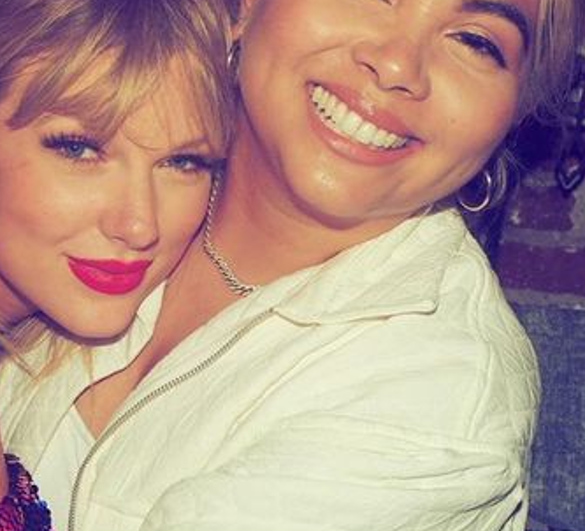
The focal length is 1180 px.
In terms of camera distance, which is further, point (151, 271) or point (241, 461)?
point (151, 271)

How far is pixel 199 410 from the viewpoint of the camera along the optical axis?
1.47 metres

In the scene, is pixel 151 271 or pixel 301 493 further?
pixel 151 271

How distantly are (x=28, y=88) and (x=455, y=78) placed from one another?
517 millimetres

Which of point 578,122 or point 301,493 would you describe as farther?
point 578,122

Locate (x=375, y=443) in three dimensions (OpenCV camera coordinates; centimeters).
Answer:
(8, 18, 124)

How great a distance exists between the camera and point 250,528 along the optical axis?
3.89 feet

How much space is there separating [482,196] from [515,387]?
566 millimetres

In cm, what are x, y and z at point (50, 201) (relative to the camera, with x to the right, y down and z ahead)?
(-30, -8, 143)

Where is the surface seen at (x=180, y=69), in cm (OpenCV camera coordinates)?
(-14, -24, 146)

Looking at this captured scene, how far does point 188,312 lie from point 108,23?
1.50 ft

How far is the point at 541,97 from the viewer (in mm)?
1586

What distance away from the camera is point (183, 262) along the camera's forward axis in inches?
69.3

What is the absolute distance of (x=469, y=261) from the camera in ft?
5.02

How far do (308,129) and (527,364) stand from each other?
39 cm

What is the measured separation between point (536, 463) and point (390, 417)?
95 centimetres

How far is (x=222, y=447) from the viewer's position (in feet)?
4.60

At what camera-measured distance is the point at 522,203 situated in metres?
2.49

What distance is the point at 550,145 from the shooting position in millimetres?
2397

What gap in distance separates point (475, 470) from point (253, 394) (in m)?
0.29

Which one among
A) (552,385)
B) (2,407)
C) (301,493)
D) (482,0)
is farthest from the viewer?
(552,385)

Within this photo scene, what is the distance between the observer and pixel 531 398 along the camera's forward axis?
1429 millimetres

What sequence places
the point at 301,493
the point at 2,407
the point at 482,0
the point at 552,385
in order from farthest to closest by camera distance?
the point at 552,385 → the point at 2,407 → the point at 482,0 → the point at 301,493
